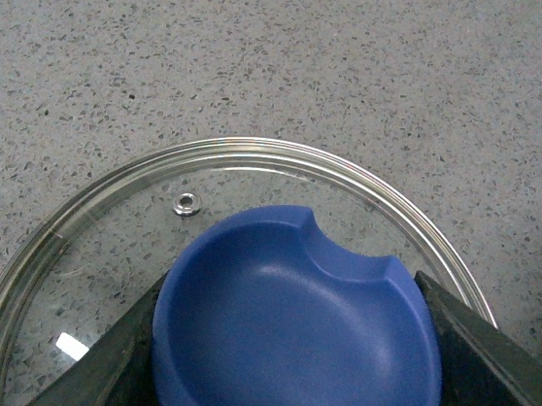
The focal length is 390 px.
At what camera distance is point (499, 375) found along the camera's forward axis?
6.7 centimetres

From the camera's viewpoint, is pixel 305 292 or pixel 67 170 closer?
pixel 305 292

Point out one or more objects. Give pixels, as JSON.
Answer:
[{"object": "glass lid", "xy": [120, 219]}]

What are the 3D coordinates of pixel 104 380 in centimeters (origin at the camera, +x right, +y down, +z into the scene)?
(-2.8, 2.9, 6.2)

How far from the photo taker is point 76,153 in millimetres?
148

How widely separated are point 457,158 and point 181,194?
131 millimetres

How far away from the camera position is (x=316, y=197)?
158 millimetres

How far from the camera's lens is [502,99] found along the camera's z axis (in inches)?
8.63

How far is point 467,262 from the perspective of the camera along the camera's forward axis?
0.160 meters

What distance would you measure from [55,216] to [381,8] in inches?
8.52

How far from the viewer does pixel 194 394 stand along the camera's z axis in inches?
2.56

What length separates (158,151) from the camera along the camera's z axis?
147 mm

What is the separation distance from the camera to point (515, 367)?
67 mm

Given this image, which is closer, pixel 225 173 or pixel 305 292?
pixel 305 292

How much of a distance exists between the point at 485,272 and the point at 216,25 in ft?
0.561

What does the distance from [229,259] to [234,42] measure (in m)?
0.149

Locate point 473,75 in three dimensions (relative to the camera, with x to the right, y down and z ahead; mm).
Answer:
(114, -72, 225)

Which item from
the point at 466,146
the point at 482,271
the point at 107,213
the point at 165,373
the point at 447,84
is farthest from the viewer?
the point at 447,84
